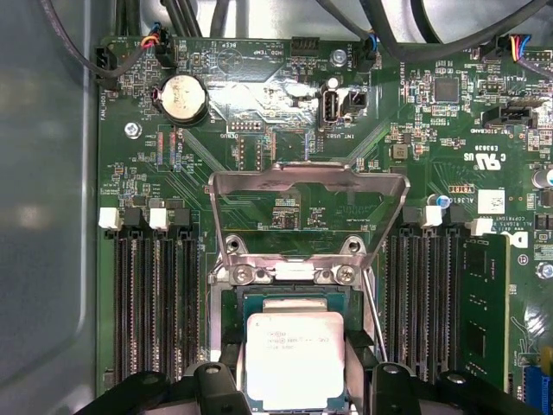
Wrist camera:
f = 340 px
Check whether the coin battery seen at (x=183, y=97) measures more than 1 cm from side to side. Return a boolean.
True
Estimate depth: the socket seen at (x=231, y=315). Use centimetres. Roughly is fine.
Depth: 16 cm.
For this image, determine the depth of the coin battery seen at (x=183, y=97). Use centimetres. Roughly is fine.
The coin battery seen at (x=183, y=97) sits about 15 cm away.
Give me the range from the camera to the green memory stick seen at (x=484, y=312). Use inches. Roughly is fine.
Looks like 6 in.
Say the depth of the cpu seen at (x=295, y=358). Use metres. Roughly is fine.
Estimated at 0.15 m.
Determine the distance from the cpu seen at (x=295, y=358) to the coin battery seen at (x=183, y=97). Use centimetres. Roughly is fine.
Roughly 13 cm in a straight line.
